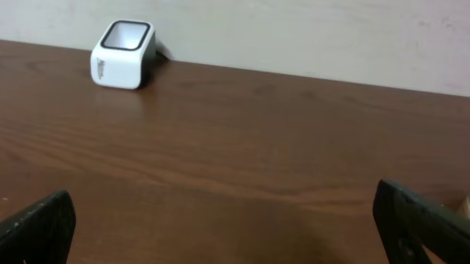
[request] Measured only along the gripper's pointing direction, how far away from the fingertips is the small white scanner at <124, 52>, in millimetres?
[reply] About 399 millimetres
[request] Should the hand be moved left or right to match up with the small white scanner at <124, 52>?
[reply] Left
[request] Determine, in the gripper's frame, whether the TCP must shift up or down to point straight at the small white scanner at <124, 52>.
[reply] Down
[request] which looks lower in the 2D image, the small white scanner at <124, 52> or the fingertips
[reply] The fingertips
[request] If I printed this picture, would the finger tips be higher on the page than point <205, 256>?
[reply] Yes
